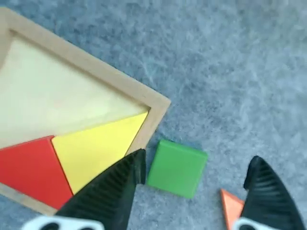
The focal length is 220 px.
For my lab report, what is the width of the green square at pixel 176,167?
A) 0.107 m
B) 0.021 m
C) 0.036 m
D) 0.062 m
C
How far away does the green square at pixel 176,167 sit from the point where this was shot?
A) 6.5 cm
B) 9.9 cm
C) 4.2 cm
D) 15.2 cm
D
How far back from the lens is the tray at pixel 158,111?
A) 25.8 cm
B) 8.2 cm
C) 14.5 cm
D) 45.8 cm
C
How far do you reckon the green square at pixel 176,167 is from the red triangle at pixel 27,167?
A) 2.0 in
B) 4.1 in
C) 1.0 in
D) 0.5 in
B
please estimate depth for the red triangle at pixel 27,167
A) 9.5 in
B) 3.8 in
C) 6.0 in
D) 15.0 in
C
